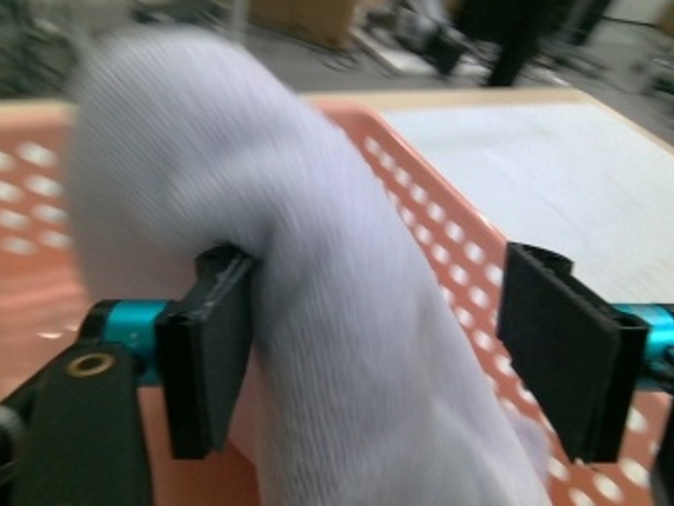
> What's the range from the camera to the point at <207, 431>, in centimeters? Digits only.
6.9
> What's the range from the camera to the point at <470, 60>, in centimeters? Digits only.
250.0
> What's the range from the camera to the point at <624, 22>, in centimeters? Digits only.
443.2
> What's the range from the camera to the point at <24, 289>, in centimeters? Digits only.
21.8
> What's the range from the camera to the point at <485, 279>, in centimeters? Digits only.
22.2
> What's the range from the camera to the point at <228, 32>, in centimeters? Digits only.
190.6
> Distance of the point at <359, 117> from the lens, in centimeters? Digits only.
26.5
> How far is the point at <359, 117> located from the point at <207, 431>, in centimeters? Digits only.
22.5
